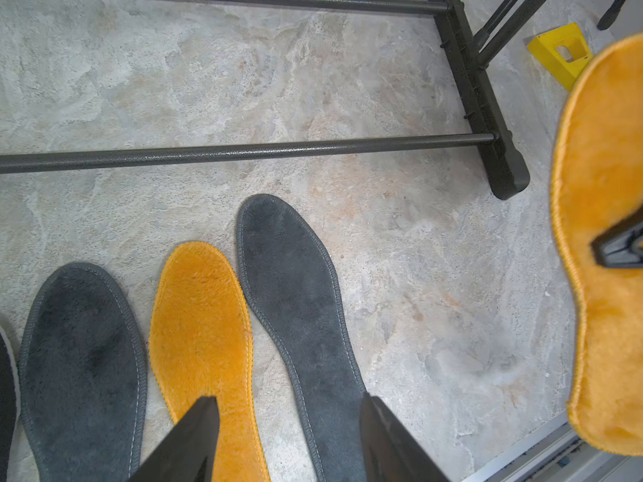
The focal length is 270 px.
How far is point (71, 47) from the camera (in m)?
0.257
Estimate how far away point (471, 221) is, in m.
0.309
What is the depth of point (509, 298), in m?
0.295
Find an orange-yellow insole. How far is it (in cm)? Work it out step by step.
Location: (201, 338)
Endpoints: (153, 370), (252, 358)
Size in pixels = sqrt((252 - 153)^2 + (370 - 358)^2) = 100 px
Real size: about 7.6 cm
Depth = focal length * real size / size in pixels = 270 * 7.6 / 100 = 20.5 cm
